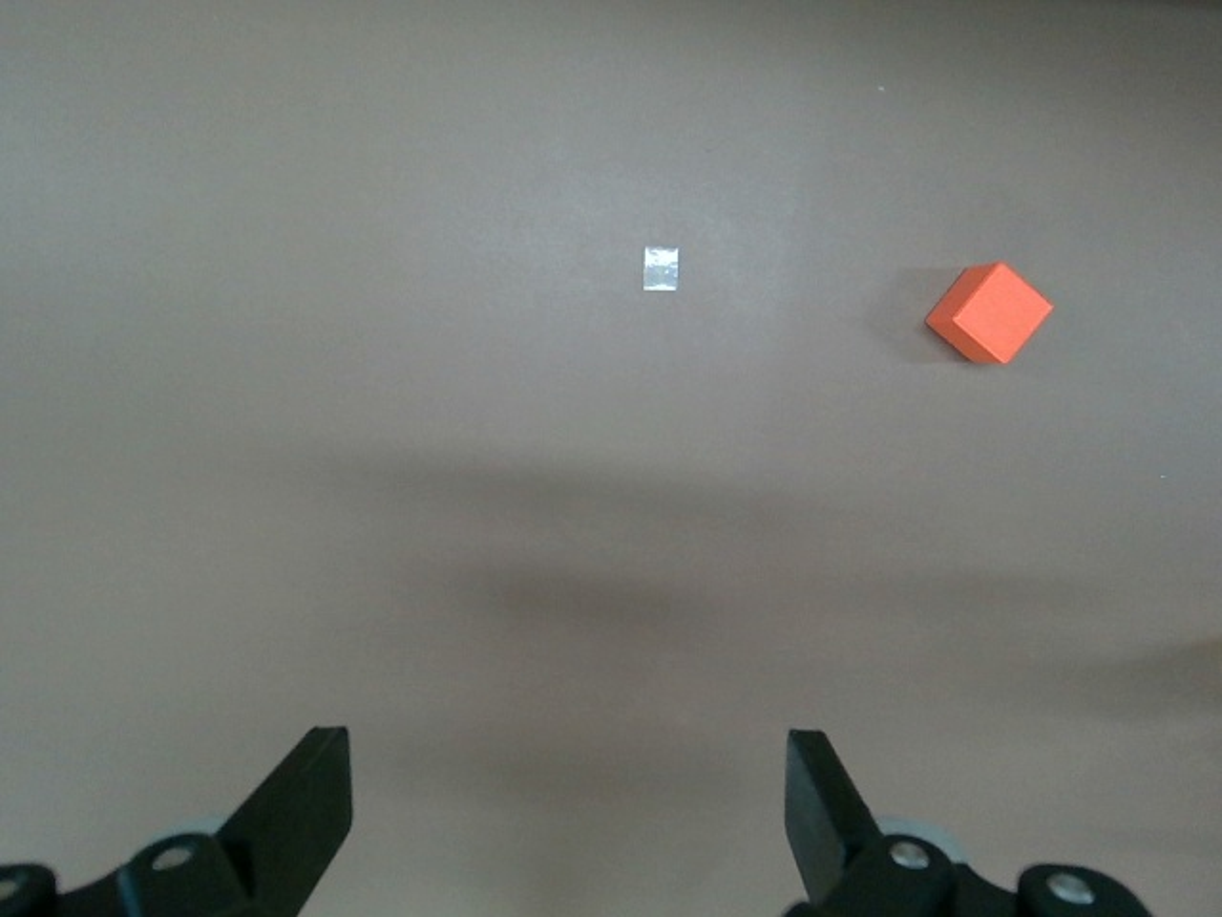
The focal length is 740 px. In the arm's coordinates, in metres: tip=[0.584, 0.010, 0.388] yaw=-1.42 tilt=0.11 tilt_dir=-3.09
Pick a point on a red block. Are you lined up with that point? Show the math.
Red block: at (990, 314)
Going straight down, the gripper lands at: (608, 448)
Error right in the image ≈ 0.257 m
Error up in the image ≈ 0.092 m
Image right, in the arm's axes = (cos(yaw), sin(yaw)) = (cos(-1.42), sin(-1.42)) = (0.150, -0.989)
Image up, in the arm's axes = (-sin(yaw), cos(yaw)) = (0.989, 0.150)
Move = error right · image right + error up · image up = 0.257 · (0.150, -0.989) + 0.092 · (0.989, 0.150) = (0.130, -0.240) m
Target = tip + move = (0.584, 0.010) + (0.130, -0.240) = (0.714, -0.230) m
Length of the move = √(0.130² + (-0.240)²) = 0.273 m
Lined up (within 0.02 m)? 0.273 ≥ 0.02, so no
